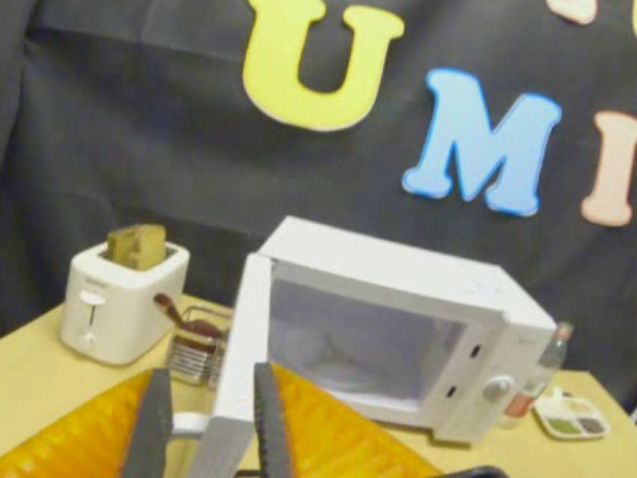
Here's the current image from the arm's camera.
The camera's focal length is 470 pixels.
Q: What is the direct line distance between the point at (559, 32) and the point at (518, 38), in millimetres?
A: 134 mm
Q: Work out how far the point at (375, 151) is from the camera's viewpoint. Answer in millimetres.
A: 950 mm
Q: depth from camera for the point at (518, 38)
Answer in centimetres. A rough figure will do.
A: 92 cm
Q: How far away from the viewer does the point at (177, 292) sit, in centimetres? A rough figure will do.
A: 72 cm
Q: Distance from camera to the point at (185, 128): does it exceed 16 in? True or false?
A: true
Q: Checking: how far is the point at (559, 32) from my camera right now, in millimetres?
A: 924 mm
